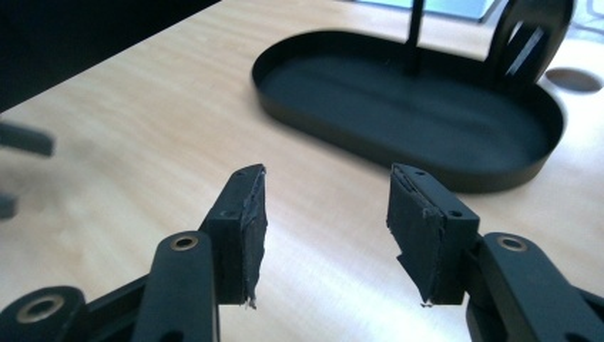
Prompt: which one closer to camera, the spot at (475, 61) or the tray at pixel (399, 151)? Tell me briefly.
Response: the tray at pixel (399, 151)

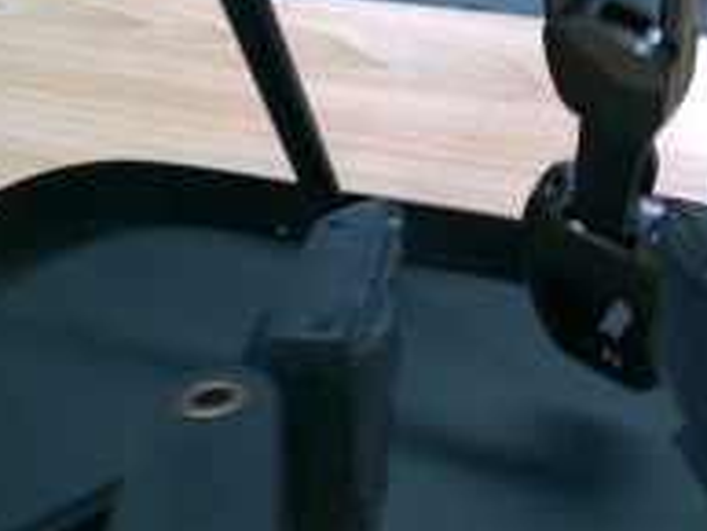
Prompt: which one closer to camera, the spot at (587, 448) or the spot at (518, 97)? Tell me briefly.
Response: the spot at (587, 448)

